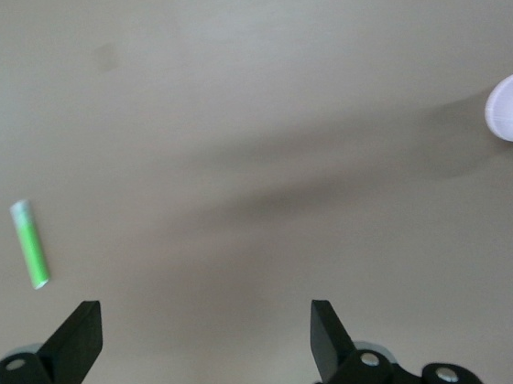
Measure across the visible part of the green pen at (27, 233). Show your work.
Physical size ≈ 13.5 cm
Edges: (18, 201), (43, 286)
Size in the image = √((43 − 18)² + (286 − 201)²) = 89 px
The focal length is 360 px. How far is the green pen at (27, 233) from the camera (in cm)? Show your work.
Depth = focal length × physical size ÷ size in the image = 360 × 13.5 ÷ 89 = 54.6 cm
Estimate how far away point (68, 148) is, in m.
0.477
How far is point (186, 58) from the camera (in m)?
0.429
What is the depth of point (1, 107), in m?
0.469
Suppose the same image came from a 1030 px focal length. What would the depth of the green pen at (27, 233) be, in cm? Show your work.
Depth = focal length × physical size ÷ size in the image = 1030 × 13.5 ÷ 89 = 156.2 cm
